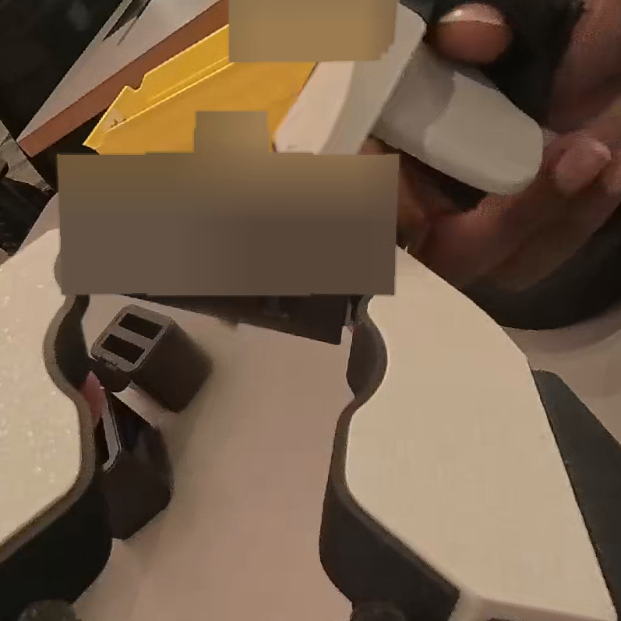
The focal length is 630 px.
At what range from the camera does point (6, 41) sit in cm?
111.7

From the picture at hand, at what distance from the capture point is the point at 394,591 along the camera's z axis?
71 mm

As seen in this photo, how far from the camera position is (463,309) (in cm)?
10.9

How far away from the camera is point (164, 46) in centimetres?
75.7

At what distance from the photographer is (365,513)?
0.072 meters

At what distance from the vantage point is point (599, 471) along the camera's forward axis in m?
0.082

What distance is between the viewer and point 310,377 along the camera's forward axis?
374mm
